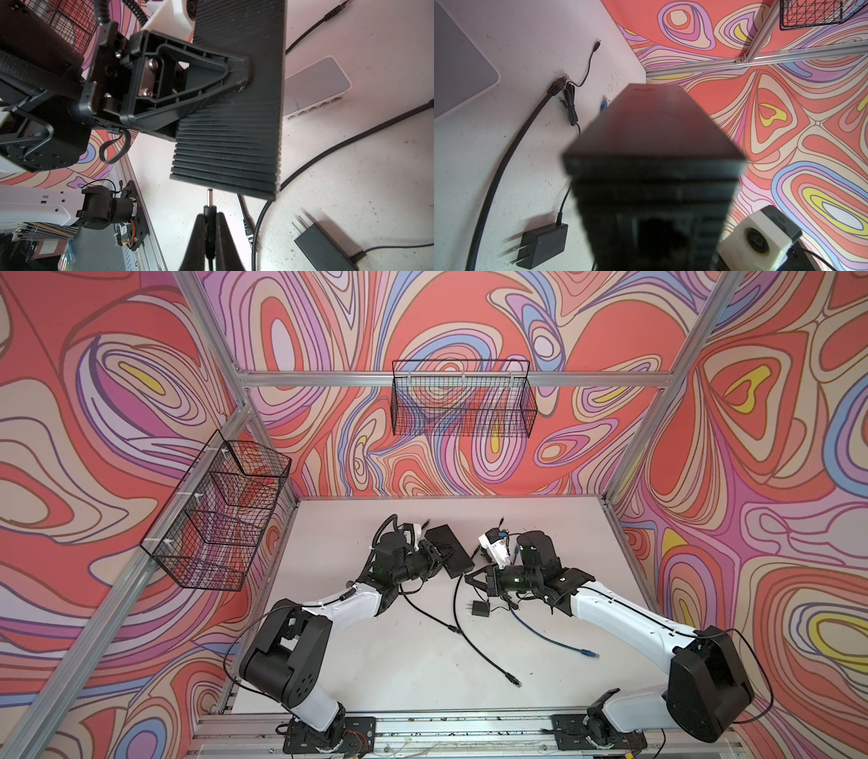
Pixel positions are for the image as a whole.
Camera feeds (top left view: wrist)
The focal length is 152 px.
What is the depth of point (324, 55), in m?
0.263
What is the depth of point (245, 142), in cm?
8.5
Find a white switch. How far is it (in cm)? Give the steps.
Position in the image: (314, 86)
Edge pixels: (302, 69), (321, 107)
Size in the image = √((321 − 302)² + (107 − 69)²) = 42 px
True size ≈ 6.9 cm
Distance = focal length × true size ÷ size in the image = 152 × 6.9 ÷ 42 = 25.0 cm
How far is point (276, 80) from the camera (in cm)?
8.4
